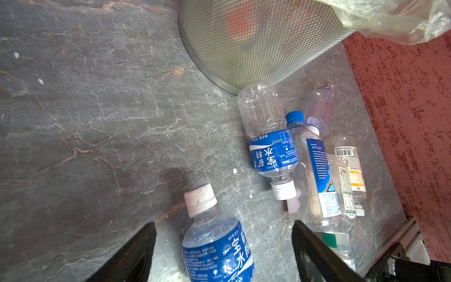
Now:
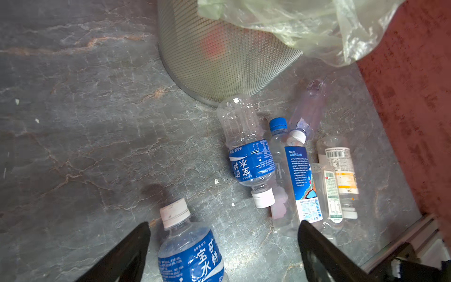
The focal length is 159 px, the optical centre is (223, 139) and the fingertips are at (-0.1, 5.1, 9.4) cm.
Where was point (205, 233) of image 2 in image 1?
[235, 222]
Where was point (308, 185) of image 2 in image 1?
[328, 179]
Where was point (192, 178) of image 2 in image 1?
[212, 166]
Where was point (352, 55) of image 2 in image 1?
[433, 32]
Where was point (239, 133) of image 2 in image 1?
[265, 120]
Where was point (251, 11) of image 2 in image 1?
out of view
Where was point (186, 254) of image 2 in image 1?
[221, 243]
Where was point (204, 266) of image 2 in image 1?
[239, 257]
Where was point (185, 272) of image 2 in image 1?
[220, 264]
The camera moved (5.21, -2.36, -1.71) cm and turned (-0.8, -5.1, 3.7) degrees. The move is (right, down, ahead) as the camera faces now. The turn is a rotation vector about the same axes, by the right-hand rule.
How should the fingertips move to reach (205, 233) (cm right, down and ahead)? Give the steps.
Same point in image 1: (235, 222)
Lens distortion: small
Corrected for the turn = (235, 222) rotated by (0.8, 5.1, -3.7) degrees = (255, 219)
Disparity in x = 255 - 205 = 50 px
Pixels from centre = 255 - 223 = 32 px
Depth = (focal length * move right - pixels from centre * move ahead) / disparity = (159 * 5.21 - 32 * (-1.71)) / 50 = (828.39 - (-54.72)) / 50 = 883.11 / 50 = 17.7 cm
Right of the camera ~ -2.1 cm
Down from the camera ~ 9.8 cm
Offset = (right, down, depth) - fingertips = (-2.1, 9.8, 17.7) - (-0.1, 5.1, 9.4) = (-2.0, 4.7, 8.3) cm
Would the fingertips close on that exact spot? no
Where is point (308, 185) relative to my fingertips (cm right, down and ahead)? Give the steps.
Same point in image 1: (328, 179)
Lens distortion: small
Corrected for the turn = (328, 179) rotated by (0.8, 5.1, -3.7) degrees = (352, 171)
Disparity in x = 352 - 308 = 44 px
Pixels from centre = 352 - 223 = 129 px
Depth = (focal length * move right - pixels from centre * move ahead) / disparity = (159 * 5.21 - 129 * (-1.71)) / 44 = (828.39 - (-220.59)) / 44 = 1048.98 / 44 = 23.8 cm
Right of the camera ~ 12.6 cm
Down from the camera ~ 6.4 cm
Offset = (right, down, depth) - fingertips = (12.6, 6.4, 23.8) - (-0.1, 5.1, 9.4) = (12.7, 1.3, 14.4) cm
Would the fingertips close on that exact spot? no
